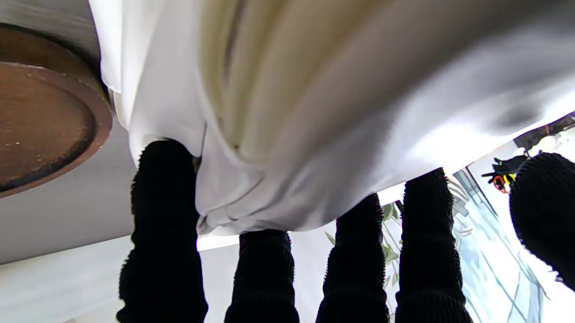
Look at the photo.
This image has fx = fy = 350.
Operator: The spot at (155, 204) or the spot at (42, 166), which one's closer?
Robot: spot at (155, 204)
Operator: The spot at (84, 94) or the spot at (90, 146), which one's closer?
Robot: spot at (84, 94)
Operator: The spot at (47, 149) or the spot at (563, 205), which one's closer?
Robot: spot at (563, 205)
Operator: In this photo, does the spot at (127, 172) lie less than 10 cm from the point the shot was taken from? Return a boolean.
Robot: false
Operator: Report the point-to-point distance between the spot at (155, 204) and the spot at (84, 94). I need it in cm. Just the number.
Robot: 7.7
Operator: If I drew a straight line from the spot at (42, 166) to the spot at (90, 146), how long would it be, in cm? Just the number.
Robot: 2.5
